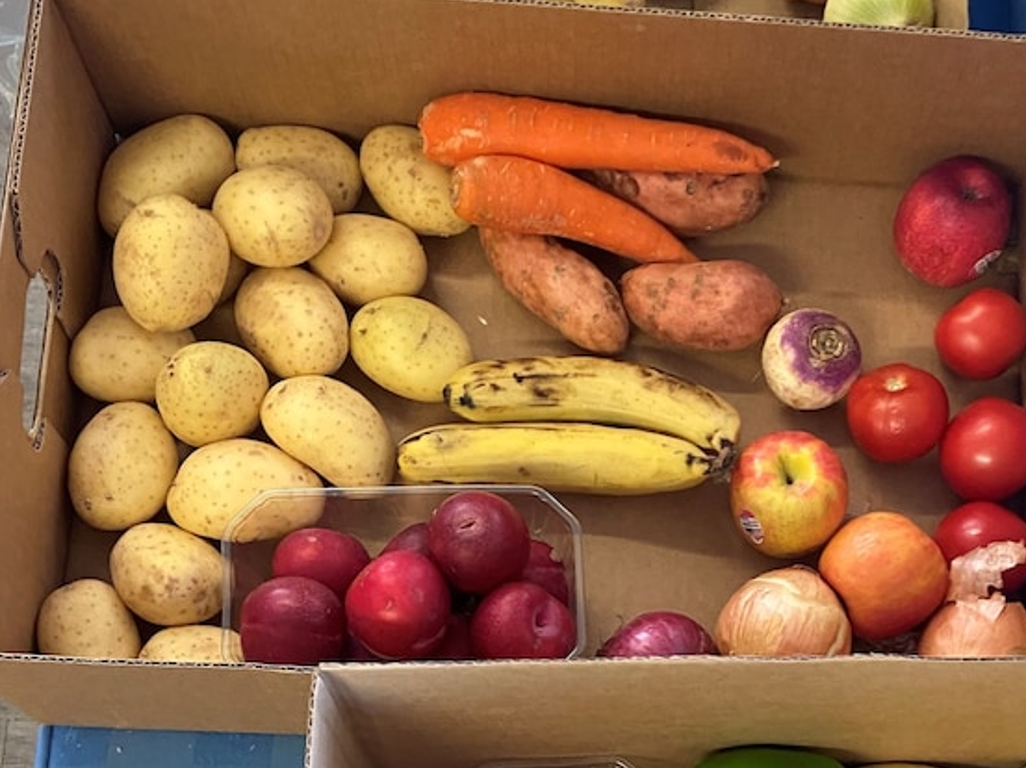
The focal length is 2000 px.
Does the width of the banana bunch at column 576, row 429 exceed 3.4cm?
Yes.
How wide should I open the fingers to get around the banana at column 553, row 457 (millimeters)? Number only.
36
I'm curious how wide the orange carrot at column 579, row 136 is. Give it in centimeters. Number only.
3.4
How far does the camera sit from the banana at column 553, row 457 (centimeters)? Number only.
108.2
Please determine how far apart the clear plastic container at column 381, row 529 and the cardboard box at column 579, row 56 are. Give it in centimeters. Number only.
28.3
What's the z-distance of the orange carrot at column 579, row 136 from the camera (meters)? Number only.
1.123
